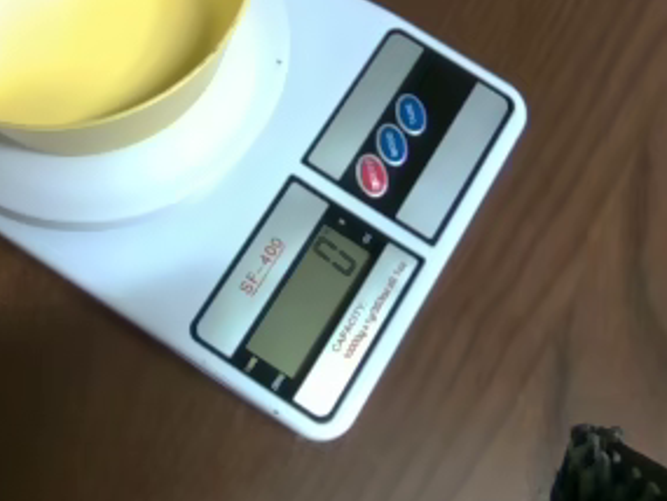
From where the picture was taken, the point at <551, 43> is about 323 mm away.
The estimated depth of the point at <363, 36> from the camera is 290 mm.
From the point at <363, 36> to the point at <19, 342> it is 171 mm.
